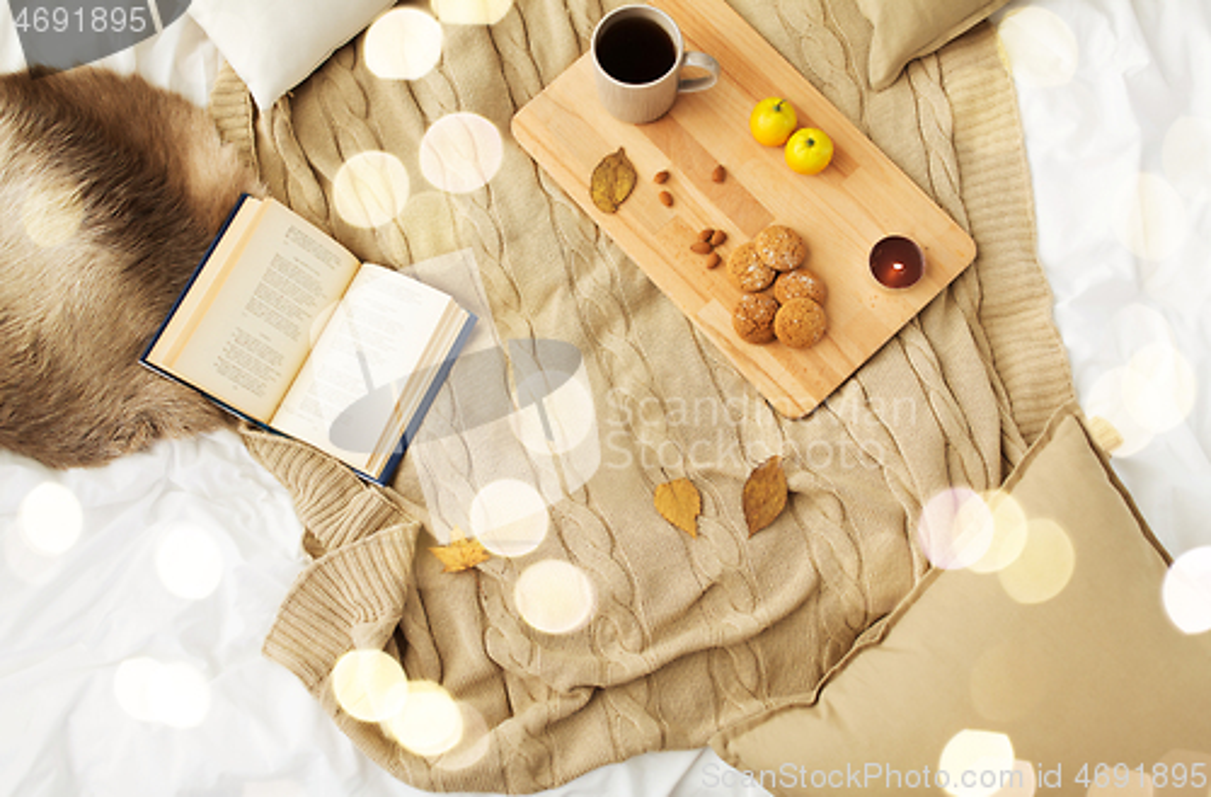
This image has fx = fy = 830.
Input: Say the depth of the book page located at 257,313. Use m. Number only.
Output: 0.788
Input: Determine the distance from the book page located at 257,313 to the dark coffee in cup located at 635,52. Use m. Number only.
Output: 0.427
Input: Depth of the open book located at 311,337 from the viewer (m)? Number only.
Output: 0.814
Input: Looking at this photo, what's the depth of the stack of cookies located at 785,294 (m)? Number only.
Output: 0.756
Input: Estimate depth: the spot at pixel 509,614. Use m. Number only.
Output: 0.786
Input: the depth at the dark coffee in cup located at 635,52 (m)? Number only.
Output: 0.751
